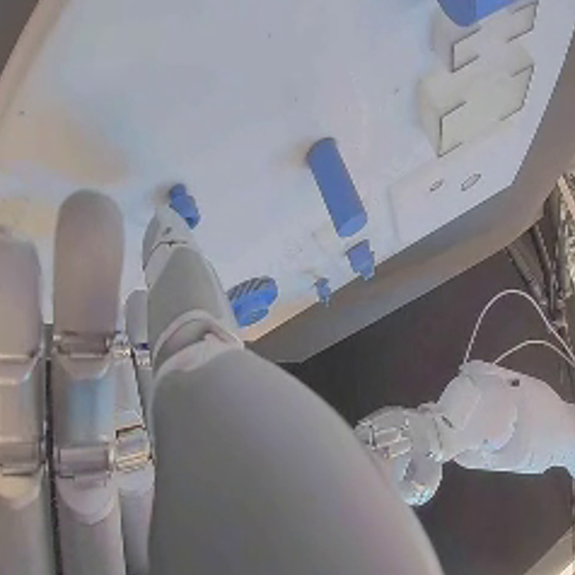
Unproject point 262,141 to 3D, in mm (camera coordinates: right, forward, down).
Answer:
(-11, 152, -56)

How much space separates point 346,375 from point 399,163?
27.17 inches

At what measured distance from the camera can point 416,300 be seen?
2.647 feet

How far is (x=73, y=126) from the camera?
0.097 m

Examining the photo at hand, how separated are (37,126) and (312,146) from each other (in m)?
0.126

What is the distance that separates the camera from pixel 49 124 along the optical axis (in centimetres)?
9.0

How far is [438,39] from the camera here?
0.143 meters

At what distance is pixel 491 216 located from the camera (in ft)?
1.469

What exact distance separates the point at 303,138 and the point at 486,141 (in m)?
0.180

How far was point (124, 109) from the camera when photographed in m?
0.104

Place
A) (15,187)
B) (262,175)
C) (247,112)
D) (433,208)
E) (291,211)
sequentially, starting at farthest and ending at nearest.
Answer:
(433,208)
(291,211)
(262,175)
(247,112)
(15,187)

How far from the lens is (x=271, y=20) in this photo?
10.5cm

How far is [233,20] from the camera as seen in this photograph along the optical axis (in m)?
0.098

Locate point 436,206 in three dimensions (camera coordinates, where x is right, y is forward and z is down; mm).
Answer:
(148, 315, -68)

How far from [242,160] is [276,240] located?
0.309 ft

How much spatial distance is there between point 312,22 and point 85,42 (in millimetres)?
79

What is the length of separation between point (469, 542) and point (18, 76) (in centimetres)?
126.6

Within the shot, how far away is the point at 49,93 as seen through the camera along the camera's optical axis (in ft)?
0.269

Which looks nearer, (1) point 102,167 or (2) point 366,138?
(1) point 102,167

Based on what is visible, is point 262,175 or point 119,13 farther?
point 262,175

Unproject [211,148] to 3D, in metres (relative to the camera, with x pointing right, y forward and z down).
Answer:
(-0.032, 0.140, -0.050)

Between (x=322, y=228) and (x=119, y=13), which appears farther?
(x=322, y=228)

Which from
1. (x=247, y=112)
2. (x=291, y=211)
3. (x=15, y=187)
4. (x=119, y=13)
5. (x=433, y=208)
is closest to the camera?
(x=119, y=13)
